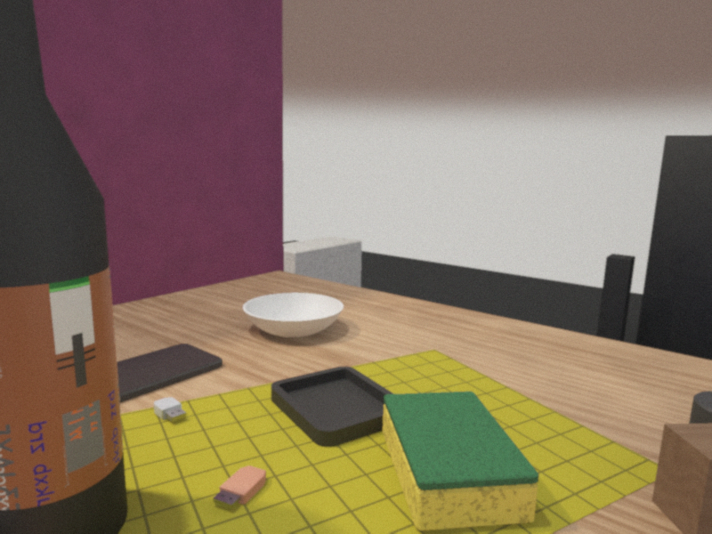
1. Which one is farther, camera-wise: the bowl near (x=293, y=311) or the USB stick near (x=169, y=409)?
The bowl is the farther one.
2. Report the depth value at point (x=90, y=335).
Close to 25.5cm.
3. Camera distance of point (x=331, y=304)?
That's 66.5cm.
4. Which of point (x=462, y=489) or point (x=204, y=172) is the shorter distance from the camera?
It looks like point (x=462, y=489) is nearer.
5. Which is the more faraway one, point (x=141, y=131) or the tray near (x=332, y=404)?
Point (x=141, y=131).
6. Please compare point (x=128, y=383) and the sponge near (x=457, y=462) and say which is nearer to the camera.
The sponge near (x=457, y=462) is the nearer one.
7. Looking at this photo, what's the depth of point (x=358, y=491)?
Close to 32.8cm.
